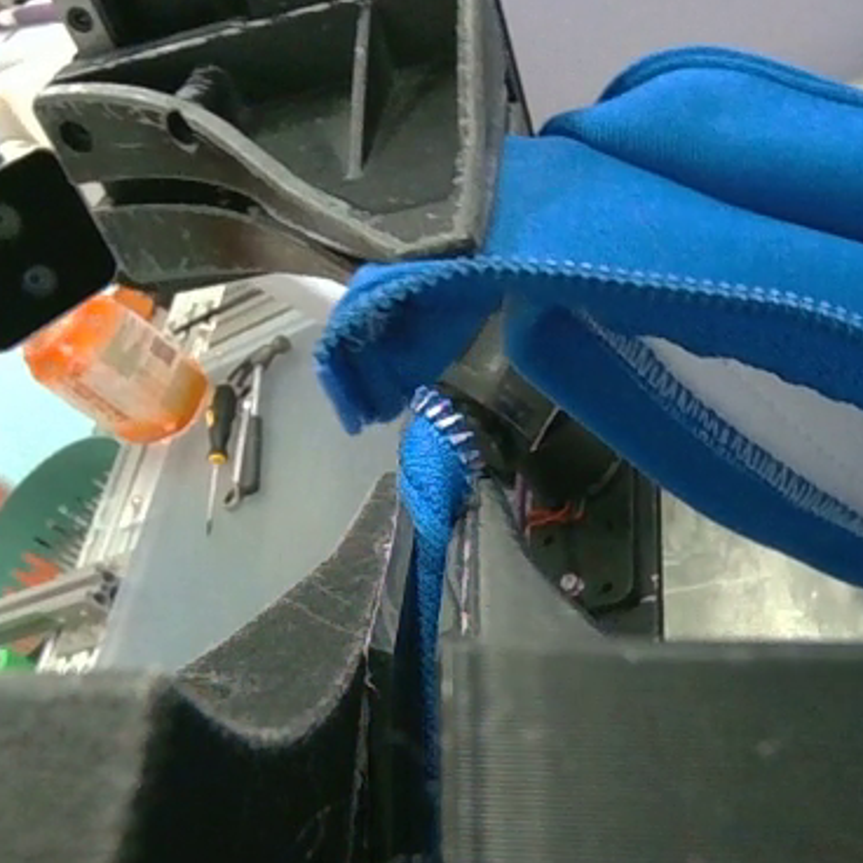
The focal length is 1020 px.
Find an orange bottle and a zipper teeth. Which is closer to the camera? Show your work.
Orange bottle: pixel (102, 357), depth ≈ 88.2 cm
Zipper teeth: pixel (667, 287), depth ≈ 14.1 cm
Compare the depths: 14.1 < 88.2
Closer to the camera: zipper teeth
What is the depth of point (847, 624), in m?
0.477
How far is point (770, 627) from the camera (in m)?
0.499
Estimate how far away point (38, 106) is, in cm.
21.5
